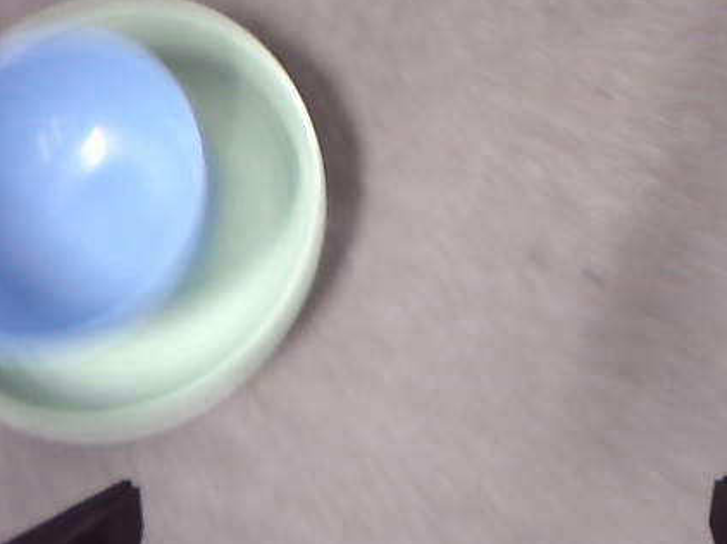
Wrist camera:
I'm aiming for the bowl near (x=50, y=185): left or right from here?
left
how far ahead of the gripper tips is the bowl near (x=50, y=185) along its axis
24.9 cm.
